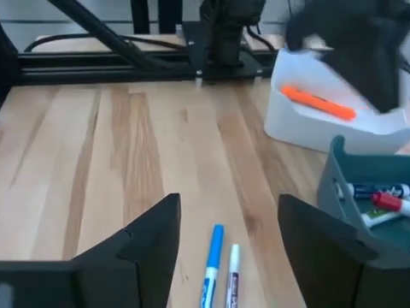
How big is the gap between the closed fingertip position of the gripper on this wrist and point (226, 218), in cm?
20.9

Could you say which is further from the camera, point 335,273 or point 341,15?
point 341,15

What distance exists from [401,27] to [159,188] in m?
0.28

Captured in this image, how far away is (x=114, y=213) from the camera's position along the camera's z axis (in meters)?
0.30

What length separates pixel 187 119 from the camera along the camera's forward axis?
0.42m

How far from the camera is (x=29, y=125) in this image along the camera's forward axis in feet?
1.26

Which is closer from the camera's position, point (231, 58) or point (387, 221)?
point (387, 221)

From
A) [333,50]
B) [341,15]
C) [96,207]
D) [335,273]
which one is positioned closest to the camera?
[335,273]

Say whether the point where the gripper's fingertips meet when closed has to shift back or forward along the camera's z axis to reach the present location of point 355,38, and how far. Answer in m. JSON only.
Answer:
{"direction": "forward", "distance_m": 0.120}

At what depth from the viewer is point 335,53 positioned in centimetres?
24.5

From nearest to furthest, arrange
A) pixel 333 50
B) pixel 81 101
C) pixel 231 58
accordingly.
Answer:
1. pixel 333 50
2. pixel 81 101
3. pixel 231 58

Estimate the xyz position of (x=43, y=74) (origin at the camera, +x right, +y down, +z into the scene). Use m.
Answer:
(-0.259, -0.127, 0.441)

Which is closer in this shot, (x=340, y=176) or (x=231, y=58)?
(x=340, y=176)

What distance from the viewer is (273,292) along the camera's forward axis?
26.1cm

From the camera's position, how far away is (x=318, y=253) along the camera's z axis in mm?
76

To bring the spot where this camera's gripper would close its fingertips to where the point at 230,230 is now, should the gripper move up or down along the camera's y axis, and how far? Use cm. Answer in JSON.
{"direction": "down", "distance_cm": 6.4}

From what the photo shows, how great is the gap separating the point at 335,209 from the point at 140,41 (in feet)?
1.56

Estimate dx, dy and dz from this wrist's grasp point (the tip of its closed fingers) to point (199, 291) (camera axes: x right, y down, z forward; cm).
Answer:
(-1.5, 10.8, 14.7)

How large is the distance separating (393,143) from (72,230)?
15.42 inches

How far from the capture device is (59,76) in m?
0.45

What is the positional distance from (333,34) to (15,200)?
359mm

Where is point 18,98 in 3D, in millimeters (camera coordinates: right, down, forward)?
(-287, -86, 421)

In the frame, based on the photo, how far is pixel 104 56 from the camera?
1.583ft

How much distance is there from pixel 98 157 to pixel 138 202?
9.1 cm

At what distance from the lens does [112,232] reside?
28.9 centimetres

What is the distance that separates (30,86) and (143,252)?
484mm

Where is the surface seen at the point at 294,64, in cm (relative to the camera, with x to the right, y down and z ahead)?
(13.8, -13.8, 42.8)
